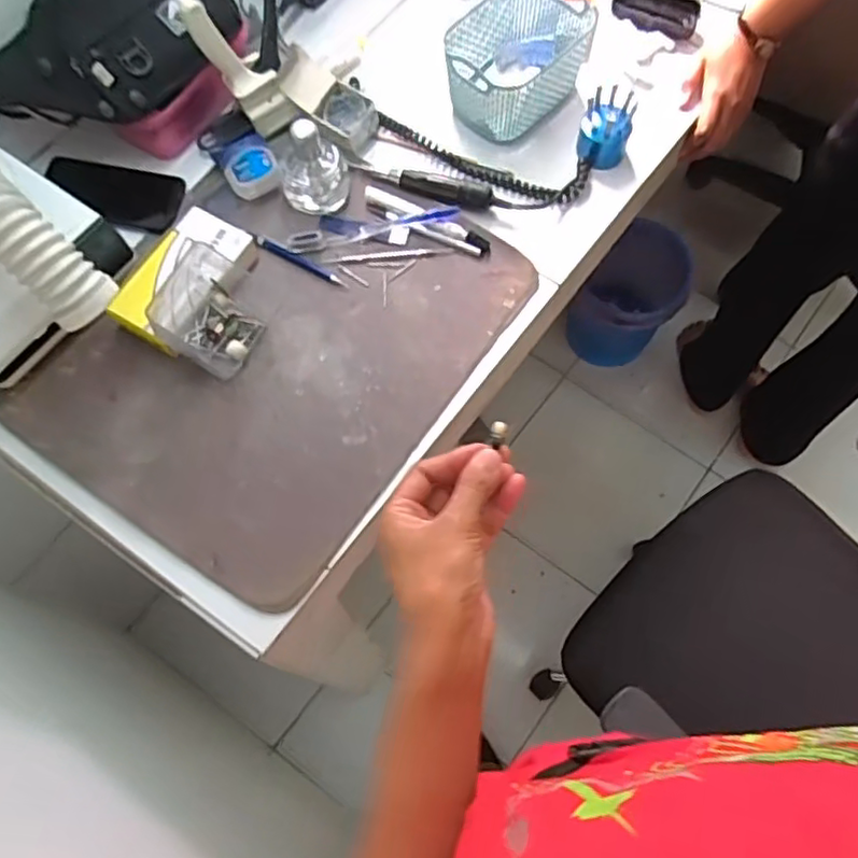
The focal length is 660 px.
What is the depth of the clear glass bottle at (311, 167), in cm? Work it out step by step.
Opposite edges: (306, 118), (306, 214)
Physical size ≈ 10.7 cm
Apparent size = 214 - 118 = 96 px
Depth = focal length × physical size / apparent size = 660 × 10.7 / 96 = 73.6 cm
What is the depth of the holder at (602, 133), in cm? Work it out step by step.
Opposite edges: (616, 85), (594, 170)
Physical size ≈ 10.2 cm
Apparent size = √((616 - 594)² + (170 - 85)²) = 88 px
Depth = focal length × physical size / apparent size = 660 × 10.2 / 88 = 76.5 cm
